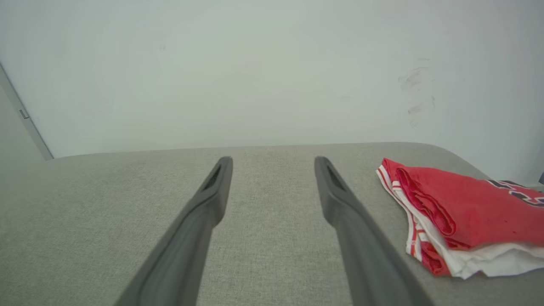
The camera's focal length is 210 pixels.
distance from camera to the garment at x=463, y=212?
225 mm
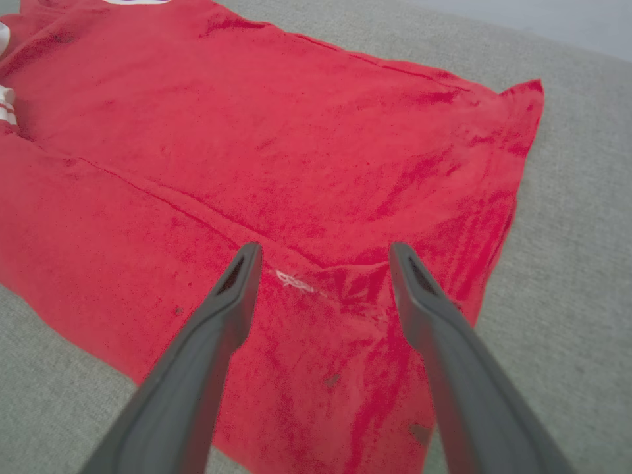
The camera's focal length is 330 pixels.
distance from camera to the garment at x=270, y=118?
204 mm
